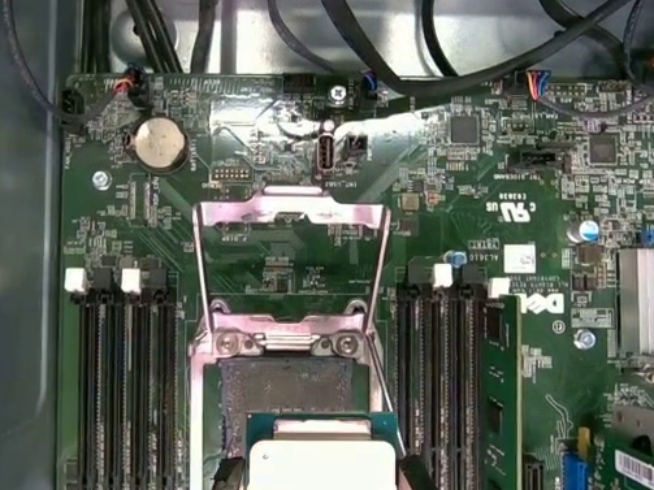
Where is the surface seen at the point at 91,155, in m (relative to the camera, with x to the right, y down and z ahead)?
(-0.095, -0.036, 0.202)

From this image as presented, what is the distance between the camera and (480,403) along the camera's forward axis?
0.203 m

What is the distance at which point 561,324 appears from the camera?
215mm

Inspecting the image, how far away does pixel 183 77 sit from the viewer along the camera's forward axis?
0.208m

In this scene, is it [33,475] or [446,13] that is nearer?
[33,475]

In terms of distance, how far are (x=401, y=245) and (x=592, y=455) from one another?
0.107 metres

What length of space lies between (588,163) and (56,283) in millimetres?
222

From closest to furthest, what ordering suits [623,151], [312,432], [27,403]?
[312,432] → [27,403] → [623,151]

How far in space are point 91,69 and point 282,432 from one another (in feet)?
0.566

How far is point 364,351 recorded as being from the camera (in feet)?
0.663

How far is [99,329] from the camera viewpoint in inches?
7.65

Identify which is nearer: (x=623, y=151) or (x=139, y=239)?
(x=139, y=239)

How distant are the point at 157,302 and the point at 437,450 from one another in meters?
0.124

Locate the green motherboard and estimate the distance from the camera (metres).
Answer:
[476, 204], 0.215 metres

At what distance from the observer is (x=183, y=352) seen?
7.84 inches

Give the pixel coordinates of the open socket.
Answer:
[291, 385]

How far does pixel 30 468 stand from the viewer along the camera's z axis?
17.6 centimetres

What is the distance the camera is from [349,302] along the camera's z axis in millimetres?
208

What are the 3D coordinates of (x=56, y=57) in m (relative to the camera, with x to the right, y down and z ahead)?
(-0.107, -0.074, 0.199)
